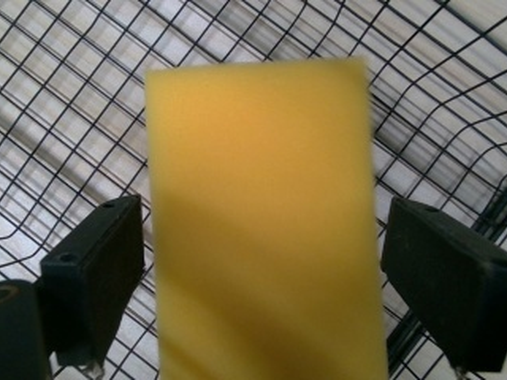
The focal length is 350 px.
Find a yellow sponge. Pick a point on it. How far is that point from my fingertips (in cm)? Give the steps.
Where the fingertips would meet: pixel (256, 209), depth ≈ 11.2 cm
Yellow sponge: pixel (268, 262), depth ≈ 10.1 cm
Forward = object depth − fingertip depth = 10.1 − 11.2 = -1.1 cm
Right of the fingertips ≈ 0.3 cm
Down from the fingertips ≈ 1.5 cm
Straight-line distance = √(forward² + right² + down²) = √((-1.1)² + 0.3² + 1.5²) = 1.9 cm
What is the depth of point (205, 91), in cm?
10.5
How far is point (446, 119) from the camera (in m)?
0.137
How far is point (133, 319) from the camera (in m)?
0.138
